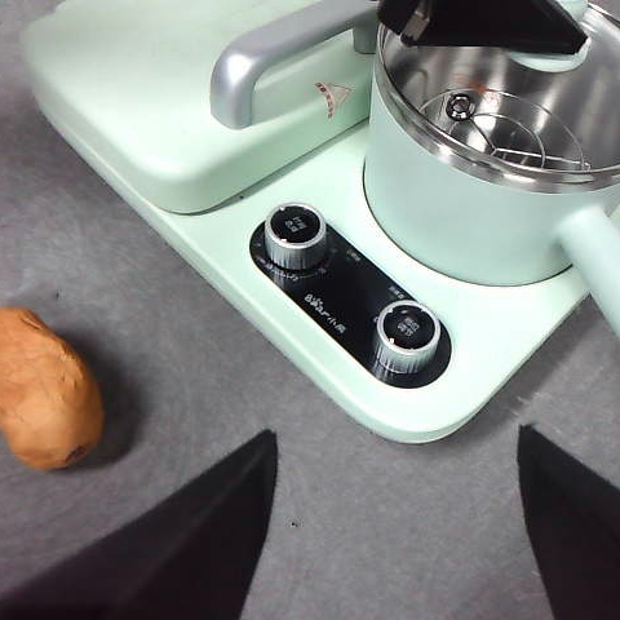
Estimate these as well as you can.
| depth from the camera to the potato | 280 millimetres |
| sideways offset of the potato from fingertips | left by 175 millimetres |
